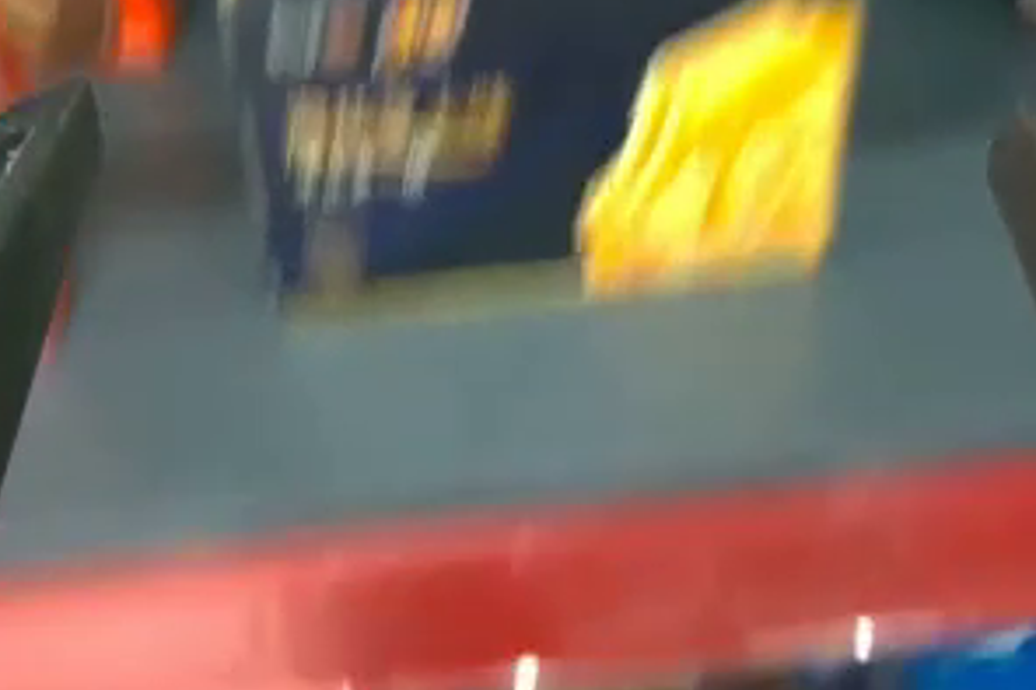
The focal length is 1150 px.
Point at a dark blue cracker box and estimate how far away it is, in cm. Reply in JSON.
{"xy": [544, 89], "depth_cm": 29.3}
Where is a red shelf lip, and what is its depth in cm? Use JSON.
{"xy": [372, 618], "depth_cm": 27.0}
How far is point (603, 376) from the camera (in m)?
0.30
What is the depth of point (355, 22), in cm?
27.8
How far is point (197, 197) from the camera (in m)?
0.39
